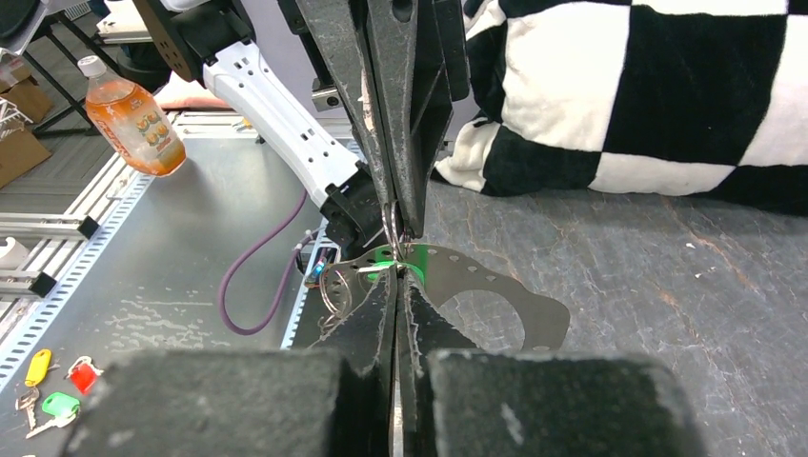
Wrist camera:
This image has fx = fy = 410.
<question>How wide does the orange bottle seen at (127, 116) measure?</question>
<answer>10.2 cm.</answer>
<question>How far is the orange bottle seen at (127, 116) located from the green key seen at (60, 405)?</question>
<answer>40.9 cm.</answer>
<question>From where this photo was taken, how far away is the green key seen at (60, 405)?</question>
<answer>47.9 cm.</answer>
